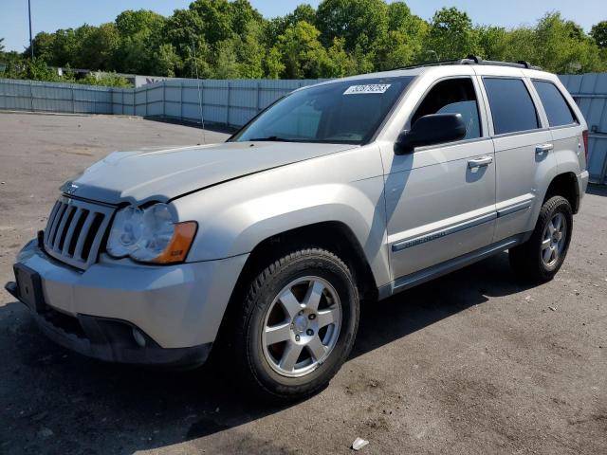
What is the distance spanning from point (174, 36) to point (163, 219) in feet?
247

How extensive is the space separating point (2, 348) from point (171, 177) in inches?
67.8

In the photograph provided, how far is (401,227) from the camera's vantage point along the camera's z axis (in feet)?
10.0

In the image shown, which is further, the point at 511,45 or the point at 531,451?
the point at 511,45

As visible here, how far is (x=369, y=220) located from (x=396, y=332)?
1.14 meters

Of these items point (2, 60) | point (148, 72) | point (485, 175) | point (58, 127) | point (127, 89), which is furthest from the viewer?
point (148, 72)

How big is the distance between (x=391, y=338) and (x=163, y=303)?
1.87 meters

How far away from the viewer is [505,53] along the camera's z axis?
45844 mm

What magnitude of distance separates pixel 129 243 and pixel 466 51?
175ft

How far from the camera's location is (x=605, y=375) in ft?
10.1

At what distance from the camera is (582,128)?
15.7ft

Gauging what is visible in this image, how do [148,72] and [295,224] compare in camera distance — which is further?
[148,72]

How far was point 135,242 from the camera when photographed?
7.61 feet

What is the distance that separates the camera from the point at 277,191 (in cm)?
251

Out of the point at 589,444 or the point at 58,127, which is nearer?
the point at 589,444

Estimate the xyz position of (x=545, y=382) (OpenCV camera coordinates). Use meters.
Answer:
(1.44, 0.92, 3.00)

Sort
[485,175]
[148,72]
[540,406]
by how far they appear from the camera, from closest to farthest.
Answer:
[540,406]
[485,175]
[148,72]

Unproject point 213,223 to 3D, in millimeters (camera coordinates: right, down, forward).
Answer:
(-404, -19, 2277)

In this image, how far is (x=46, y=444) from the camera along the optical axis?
231cm

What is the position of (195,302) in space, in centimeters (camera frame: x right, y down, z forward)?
(-48, 33, 223)

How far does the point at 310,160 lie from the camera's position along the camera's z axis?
2715 mm

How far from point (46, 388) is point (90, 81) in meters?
50.2

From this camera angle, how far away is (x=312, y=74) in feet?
206
